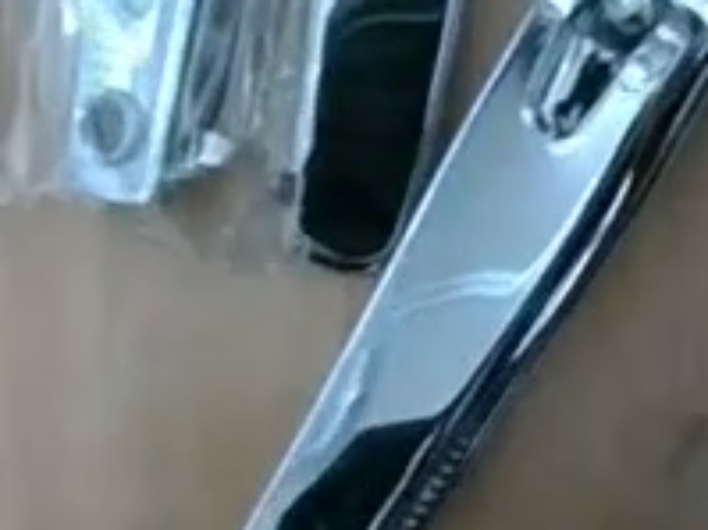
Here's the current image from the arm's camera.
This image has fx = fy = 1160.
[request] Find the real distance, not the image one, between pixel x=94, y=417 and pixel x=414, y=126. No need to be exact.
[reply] 4 cm
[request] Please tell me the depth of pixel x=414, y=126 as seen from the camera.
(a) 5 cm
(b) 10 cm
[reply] (b)
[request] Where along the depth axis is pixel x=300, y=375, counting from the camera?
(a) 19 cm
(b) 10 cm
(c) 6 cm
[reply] (b)
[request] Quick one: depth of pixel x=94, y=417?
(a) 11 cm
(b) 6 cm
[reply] (a)
